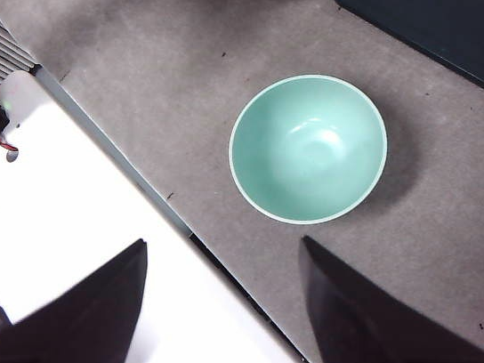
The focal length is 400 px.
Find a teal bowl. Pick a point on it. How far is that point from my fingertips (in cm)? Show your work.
Where the fingertips would meet: pixel (224, 250), depth ≈ 12.3 cm
Teal bowl: pixel (308, 149), depth ≈ 36.1 cm
Forward = object depth − fingertip depth = 36.1 − 12.3 = 23.8 cm
Right of the fingertips ≈ 7.7 cm
Down from the fingertips ≈ -3.5 cm
Distance = √(forward² + right² + down²) = √(23.8² + 7.7² + (-3.5)²) = 25.3 cm
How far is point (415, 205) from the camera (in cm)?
31.9
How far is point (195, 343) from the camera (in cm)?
34.9
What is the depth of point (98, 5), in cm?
51.2
